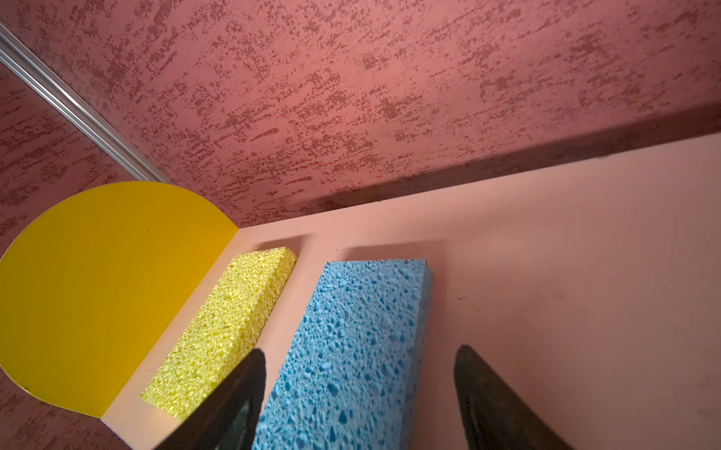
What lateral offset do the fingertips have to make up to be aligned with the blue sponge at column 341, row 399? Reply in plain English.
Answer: For the blue sponge at column 341, row 399: 0.5 centimetres left.
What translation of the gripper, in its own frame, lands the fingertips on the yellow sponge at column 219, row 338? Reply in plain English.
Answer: Go 9.6 centimetres left, 6.5 centimetres down and 6.5 centimetres forward.
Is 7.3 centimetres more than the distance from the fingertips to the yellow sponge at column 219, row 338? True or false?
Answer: False
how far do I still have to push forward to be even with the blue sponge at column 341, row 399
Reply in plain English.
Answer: 0.6 centimetres more.
